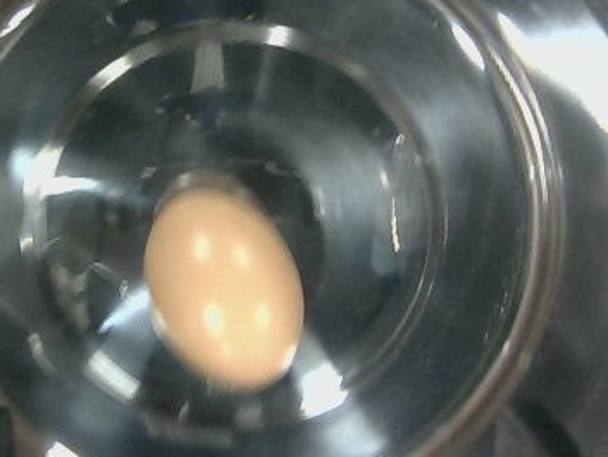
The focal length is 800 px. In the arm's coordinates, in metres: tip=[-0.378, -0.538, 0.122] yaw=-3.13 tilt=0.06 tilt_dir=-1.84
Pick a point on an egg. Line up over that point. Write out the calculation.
Egg: at (223, 278)
Going straight down, the gripper lands at: (228, 324)
Gap right in the image ~ -0.002 m
Gap up in the image ~ 0.013 m
Image right, in the arm's axes = (cos(yaw), sin(yaw)) = (cos(-3.13), sin(-3.13)) = (-1.000, -0.012)
Image up, in the arm's axes = (-sin(yaw), cos(yaw)) = (0.012, -1.000)
Move = gap right * image right + gap up * image up = -0.002 * (-1.000, -0.012) + 0.013 * (0.012, -1.000) = (0.002, -0.013) m
New position = tip + move = (-0.378, -0.538) + (0.002, -0.013) = (-0.376, -0.551) m
Length of the move = sqrt(0.002**2 + (-0.013)**2) = 0.013 m
Lined up already (within 0.02 m)? 0.013 < 0.02, so yes
